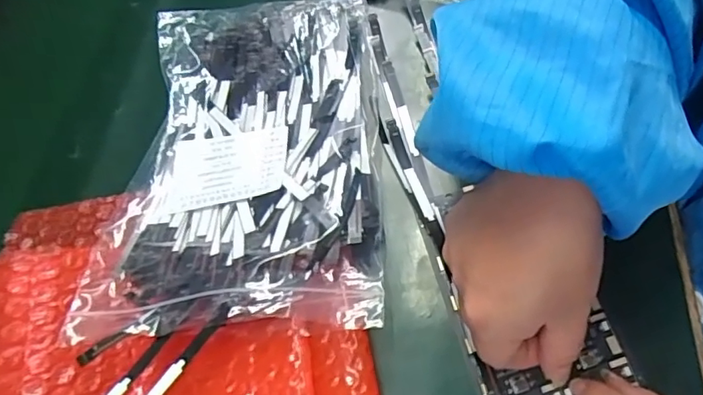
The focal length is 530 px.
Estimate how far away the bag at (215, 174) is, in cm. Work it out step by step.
Opposite edges: (198, 11), (198, 327)
Real size ≈ 19.0 cm
Apparent size = 327 − 11 = 316 px
Distance from the camera = focal length × real size ÷ apparent size = 530 × 19.0 ÷ 316 = 31.9 cm
